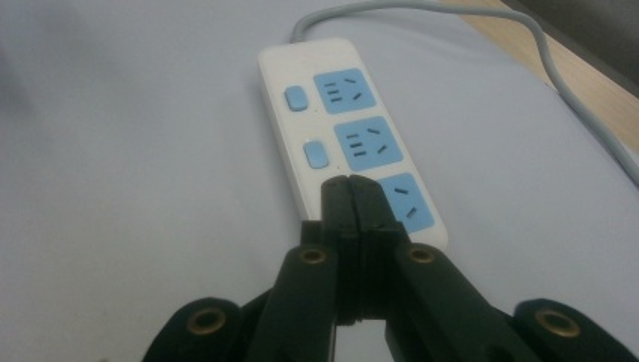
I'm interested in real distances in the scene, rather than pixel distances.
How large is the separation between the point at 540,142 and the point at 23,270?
1.143ft

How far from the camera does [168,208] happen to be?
7.81 inches

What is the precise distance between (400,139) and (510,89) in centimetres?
14.2

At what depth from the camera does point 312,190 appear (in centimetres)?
18.1

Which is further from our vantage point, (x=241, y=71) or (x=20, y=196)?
(x=241, y=71)

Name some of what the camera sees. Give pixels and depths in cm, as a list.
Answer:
- strip (347, 128): 20.2 cm

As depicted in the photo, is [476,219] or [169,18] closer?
[476,219]

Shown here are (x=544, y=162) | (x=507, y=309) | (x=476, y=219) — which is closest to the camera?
(x=507, y=309)

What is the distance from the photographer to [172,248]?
188mm

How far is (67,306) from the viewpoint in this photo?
0.170 meters

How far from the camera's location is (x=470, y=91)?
0.885 ft

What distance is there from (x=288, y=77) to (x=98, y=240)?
15.0cm

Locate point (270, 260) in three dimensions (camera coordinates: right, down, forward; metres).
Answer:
(-0.028, 0.046, 0.191)

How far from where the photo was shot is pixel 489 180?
23.2 centimetres

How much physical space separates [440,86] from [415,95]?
1.04 inches

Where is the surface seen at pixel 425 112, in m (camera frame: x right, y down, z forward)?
(0.083, -0.053, 0.254)

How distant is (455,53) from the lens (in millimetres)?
289

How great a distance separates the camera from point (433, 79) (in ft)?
0.890
